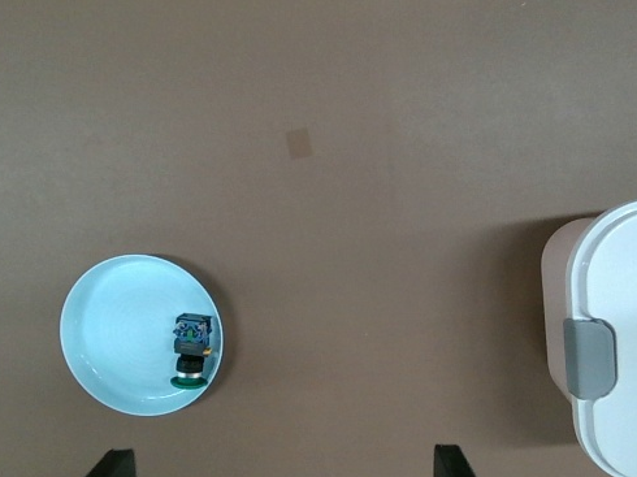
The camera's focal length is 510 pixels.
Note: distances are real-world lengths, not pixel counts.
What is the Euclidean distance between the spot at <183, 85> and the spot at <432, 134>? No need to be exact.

27 cm

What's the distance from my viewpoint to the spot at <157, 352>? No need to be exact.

57 cm

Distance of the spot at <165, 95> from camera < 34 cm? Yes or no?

no

